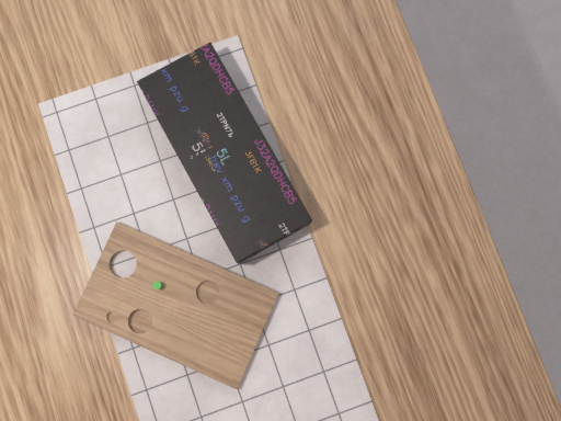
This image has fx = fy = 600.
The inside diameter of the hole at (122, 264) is 1.2 inches.
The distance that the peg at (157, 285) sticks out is 0.4 inches.
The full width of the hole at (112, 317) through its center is 0.5 inches.
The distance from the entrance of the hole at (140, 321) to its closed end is 0.3 inches.
